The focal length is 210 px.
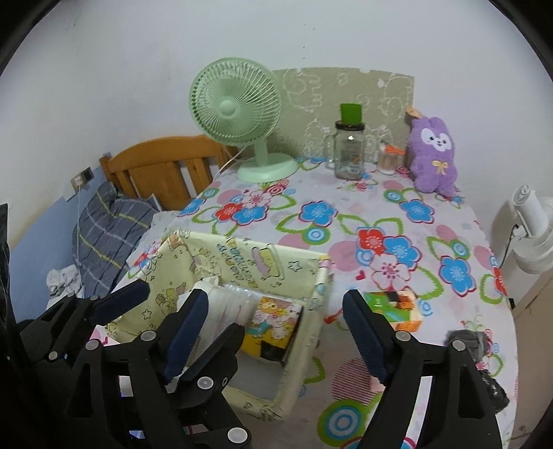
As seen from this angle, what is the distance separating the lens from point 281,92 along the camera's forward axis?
368mm

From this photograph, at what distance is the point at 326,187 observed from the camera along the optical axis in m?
0.482

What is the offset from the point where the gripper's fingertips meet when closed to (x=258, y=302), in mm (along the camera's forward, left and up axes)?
(118, 21, -42)

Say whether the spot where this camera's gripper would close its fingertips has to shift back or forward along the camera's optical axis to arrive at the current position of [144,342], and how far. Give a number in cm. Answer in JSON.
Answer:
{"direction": "back", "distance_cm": 6.1}

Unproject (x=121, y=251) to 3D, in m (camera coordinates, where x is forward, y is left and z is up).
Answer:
(0.730, 0.650, -0.064)

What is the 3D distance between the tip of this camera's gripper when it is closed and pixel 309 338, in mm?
48

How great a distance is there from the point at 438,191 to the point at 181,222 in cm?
62.7

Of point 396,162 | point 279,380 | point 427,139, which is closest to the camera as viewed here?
point 279,380

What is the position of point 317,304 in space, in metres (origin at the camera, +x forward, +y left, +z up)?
(0.163, -0.035, -0.055)

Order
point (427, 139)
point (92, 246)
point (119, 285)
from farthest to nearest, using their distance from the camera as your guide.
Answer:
point (92, 246) → point (427, 139) → point (119, 285)

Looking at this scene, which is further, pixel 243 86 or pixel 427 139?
pixel 427 139

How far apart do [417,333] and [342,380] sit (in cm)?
11.2

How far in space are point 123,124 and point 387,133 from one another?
1.126 metres

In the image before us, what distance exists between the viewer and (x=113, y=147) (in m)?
0.865

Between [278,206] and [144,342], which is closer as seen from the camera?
[144,342]

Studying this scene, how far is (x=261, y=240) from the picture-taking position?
37.2 centimetres

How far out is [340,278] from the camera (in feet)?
0.952

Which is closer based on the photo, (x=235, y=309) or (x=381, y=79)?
(x=235, y=309)

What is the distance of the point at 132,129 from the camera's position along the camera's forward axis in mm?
746

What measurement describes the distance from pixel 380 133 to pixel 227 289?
0.569m

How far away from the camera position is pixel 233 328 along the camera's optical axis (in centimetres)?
10.8

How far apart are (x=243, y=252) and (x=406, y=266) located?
246mm

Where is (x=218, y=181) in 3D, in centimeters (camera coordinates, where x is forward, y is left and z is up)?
(58.8, 16.3, 16.0)

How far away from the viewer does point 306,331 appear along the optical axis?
0.478 feet

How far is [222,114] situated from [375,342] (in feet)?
1.510

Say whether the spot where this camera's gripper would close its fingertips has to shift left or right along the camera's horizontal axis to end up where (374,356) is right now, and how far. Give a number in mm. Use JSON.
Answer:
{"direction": "right", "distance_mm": 41}

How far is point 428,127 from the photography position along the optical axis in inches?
15.33
